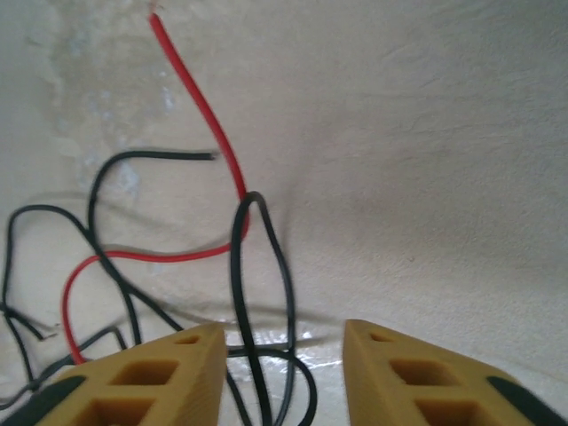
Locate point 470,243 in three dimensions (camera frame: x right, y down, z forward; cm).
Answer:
(6.6, 1.1, 12.2)

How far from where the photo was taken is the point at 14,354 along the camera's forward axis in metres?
0.217

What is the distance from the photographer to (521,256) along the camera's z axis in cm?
11.7

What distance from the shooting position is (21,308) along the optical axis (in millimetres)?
210

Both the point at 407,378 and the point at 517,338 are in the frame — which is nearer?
the point at 407,378

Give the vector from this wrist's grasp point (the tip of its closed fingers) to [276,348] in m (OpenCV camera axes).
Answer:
(-0.003, 0.026, 0.059)

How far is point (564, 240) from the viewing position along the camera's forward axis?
11.2cm

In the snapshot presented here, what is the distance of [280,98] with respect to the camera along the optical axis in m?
0.141

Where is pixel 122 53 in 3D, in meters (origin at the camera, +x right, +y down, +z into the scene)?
(-0.077, -0.075, 0.166)

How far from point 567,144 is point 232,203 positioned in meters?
0.122

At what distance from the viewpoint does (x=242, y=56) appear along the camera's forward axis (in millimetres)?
145

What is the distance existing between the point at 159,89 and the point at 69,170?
7.1cm

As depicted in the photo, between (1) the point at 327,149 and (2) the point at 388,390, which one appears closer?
(2) the point at 388,390

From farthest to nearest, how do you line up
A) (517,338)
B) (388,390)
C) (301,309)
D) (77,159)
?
(77,159)
(301,309)
(517,338)
(388,390)

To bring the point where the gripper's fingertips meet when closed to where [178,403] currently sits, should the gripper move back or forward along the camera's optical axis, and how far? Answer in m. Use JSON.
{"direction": "back", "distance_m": 0.036}

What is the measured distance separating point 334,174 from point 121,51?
11.9 centimetres

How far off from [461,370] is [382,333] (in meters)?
0.020

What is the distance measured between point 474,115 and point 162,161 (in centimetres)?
13.0

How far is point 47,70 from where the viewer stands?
7.25 inches

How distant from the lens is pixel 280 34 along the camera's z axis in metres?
0.138

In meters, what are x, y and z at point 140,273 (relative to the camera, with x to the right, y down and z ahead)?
(-0.071, 0.032, 0.175)

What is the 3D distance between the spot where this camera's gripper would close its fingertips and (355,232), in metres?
0.056

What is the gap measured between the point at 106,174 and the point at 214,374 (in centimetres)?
13.2

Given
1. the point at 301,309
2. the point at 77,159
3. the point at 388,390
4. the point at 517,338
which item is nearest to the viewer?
the point at 388,390

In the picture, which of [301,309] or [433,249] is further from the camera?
[301,309]

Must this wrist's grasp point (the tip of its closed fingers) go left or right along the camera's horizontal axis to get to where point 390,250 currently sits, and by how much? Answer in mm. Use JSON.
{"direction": "right", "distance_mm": 40}

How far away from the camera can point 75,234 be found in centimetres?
18.9
